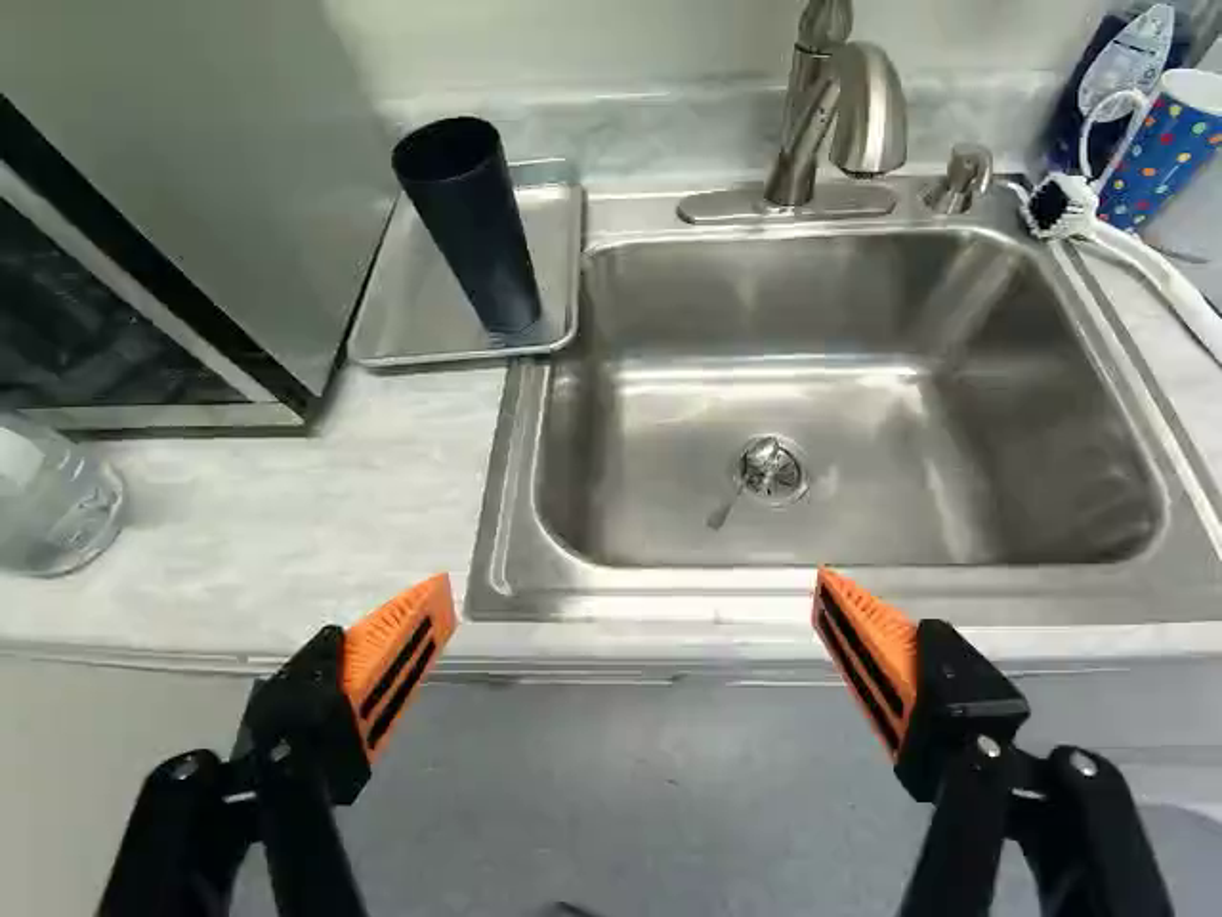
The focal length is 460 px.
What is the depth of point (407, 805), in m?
1.011
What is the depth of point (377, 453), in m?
0.436
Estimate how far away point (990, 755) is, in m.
0.101
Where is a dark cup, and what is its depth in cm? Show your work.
Location: (478, 199)
Endpoints: (433, 239), (518, 215)
Apparent size = sqrt((518 - 433)**2 + (239 - 215)**2) = 88 px
Real size ~ 7.3 cm
Distance from the camera = focal length * real size / apparent size = 460 * 7.3 / 88 = 38.2 cm
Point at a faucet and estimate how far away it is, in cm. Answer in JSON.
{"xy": [842, 81], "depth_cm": 31.8}
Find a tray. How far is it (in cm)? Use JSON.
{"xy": [417, 319], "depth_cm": 50.7}
